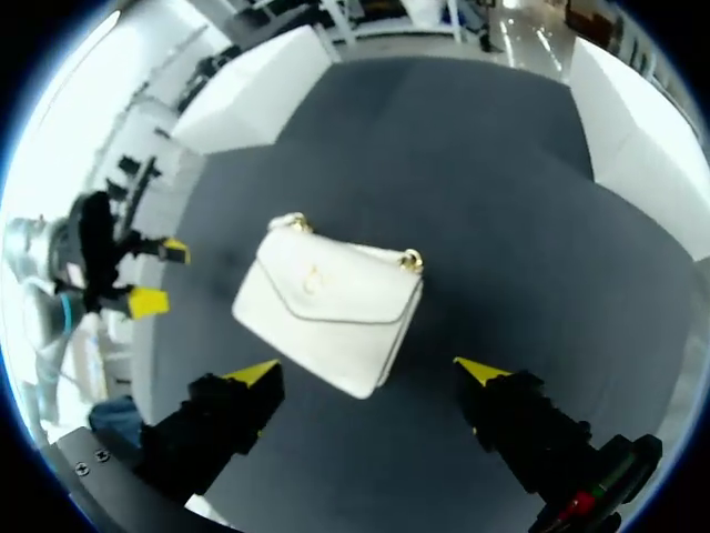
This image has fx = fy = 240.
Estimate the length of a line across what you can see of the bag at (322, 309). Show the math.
True size ≈ 13.8 cm
Opposite edges: (299, 365), (351, 243)
Size in pixels = √((351 - 299)² + (365 - 243)²) = 133 px
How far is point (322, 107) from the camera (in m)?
0.385
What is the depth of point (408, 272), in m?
0.214
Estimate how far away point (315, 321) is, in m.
0.230
